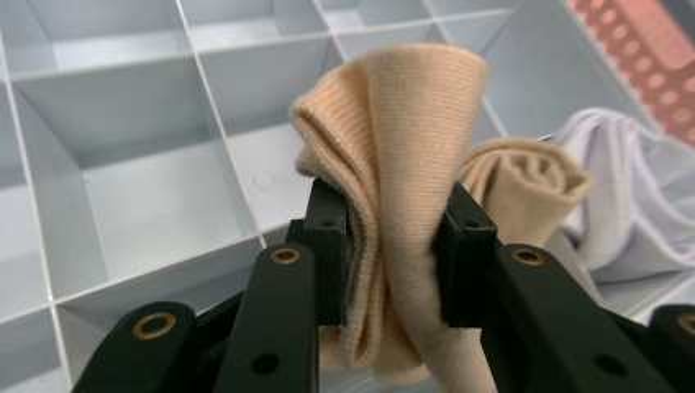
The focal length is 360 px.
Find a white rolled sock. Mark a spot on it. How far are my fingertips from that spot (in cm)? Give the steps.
Where the fingertips would meet: pixel (379, 202), depth ≈ 11.2 cm
White rolled sock: pixel (623, 187), depth ≈ 14.0 cm
Forward = object depth - fingertip depth = 14.0 - 11.2 = 2.8 cm
Right of the fingertips ≈ 10.0 cm
Down from the fingertips ≈ -0.6 cm
Total distance = √(forward² + right² + down²) = √(2.8² + 10.0² + (-0.6)²) = 10.4 cm
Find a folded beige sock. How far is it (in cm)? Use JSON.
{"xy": [394, 156], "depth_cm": 8.0}
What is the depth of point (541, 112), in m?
0.210
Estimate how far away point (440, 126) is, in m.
0.077
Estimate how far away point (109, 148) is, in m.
0.173
